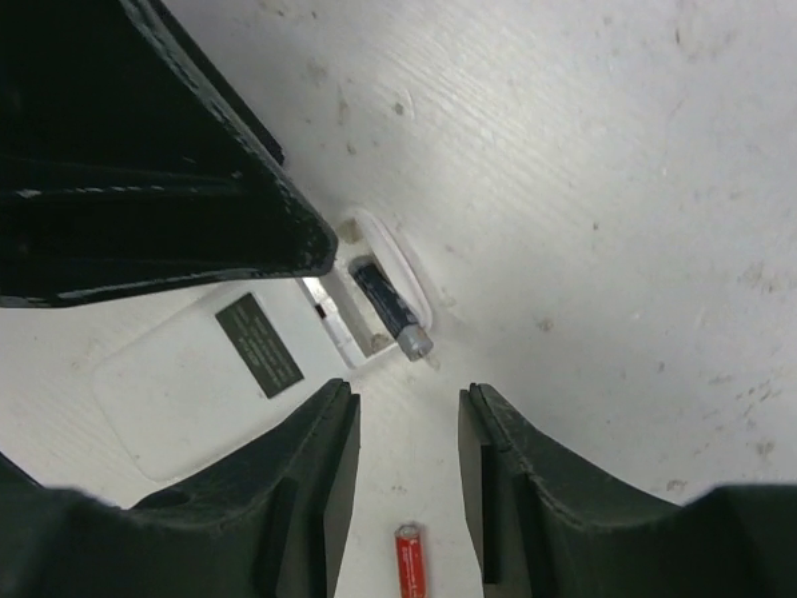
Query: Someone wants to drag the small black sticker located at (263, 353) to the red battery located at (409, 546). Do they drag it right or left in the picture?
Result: right
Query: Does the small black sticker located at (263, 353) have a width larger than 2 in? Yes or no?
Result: no
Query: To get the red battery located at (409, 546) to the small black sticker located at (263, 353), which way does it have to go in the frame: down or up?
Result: up
